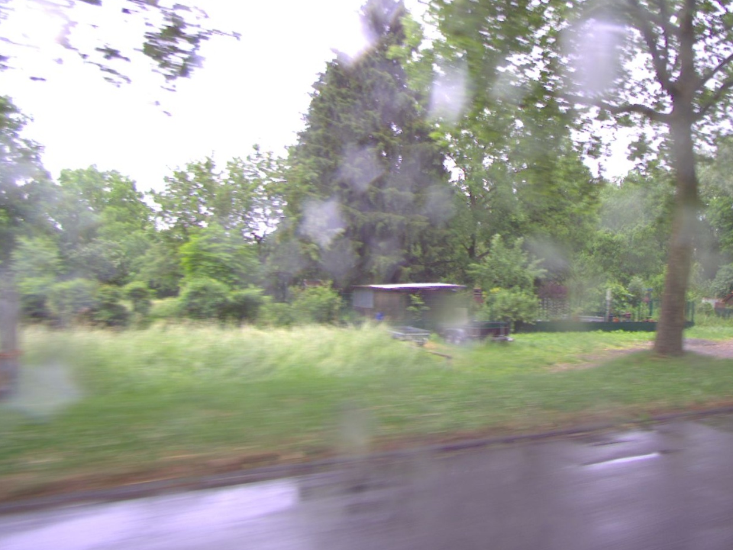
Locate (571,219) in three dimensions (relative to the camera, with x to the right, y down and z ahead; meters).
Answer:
(16.59, -4.37, 45.50)

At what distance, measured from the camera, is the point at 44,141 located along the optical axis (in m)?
49.3

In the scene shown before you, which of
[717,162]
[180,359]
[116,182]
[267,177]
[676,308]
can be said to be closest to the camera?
[676,308]

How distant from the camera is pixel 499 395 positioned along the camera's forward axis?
6.57 m

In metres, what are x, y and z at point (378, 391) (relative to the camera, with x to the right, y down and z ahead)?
(0.15, 1.28, 6.69)

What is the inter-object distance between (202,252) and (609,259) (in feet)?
182

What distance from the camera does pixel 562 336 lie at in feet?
83.1

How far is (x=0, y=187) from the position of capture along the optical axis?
5363cm

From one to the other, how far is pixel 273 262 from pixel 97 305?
14771 mm

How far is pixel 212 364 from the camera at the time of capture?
15.2m

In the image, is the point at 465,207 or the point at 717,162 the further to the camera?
the point at 465,207

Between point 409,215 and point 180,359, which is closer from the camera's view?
point 180,359

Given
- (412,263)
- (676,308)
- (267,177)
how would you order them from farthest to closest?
(412,263)
(267,177)
(676,308)

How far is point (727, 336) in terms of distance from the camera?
2783 cm

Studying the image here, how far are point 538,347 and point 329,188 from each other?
20.6 m

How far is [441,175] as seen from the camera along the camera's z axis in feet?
156

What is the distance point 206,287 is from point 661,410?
2075cm

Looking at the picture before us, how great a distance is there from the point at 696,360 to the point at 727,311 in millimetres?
34372

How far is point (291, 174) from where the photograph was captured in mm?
35184

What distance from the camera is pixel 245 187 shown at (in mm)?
34104

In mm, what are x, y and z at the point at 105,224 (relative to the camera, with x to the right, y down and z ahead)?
(-22882, -4286, 55570)

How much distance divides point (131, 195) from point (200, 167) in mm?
33696

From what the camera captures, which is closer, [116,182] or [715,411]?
[715,411]
